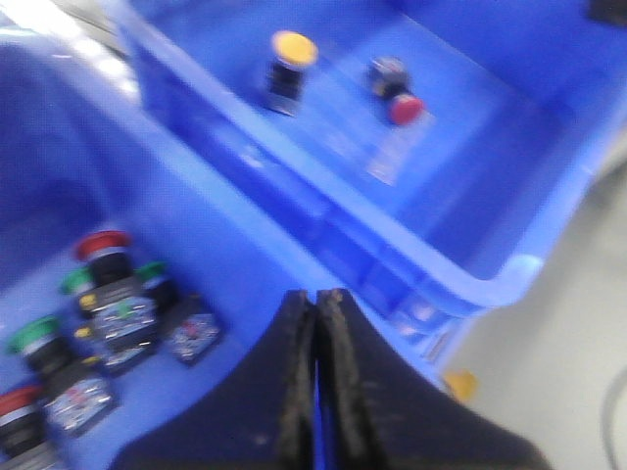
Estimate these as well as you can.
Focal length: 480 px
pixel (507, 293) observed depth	25.7 centimetres
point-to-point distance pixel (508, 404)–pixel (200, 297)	91.5 centimetres
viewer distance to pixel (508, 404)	104.2 centimetres
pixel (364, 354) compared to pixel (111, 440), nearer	pixel (364, 354)
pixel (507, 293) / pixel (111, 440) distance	26.8 centimetres
